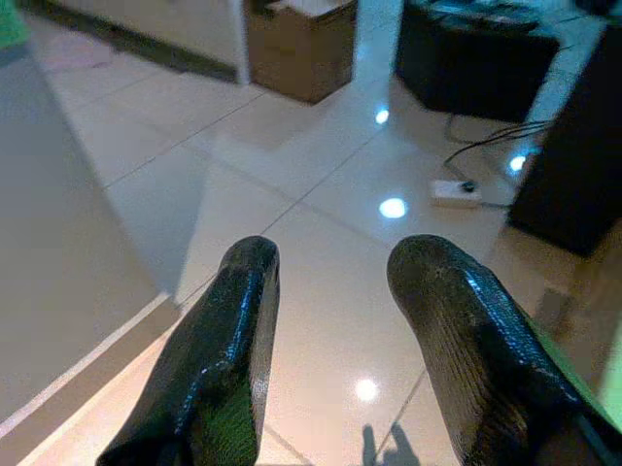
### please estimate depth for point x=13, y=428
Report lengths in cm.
Roughly 67.3 cm.

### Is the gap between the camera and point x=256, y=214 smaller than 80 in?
yes

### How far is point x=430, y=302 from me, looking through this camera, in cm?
7.9 cm from the camera.

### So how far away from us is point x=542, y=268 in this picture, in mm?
About 935 mm.

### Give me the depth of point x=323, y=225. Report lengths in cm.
Point x=323, y=225 sits about 105.3 cm away.

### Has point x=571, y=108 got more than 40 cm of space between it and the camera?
yes

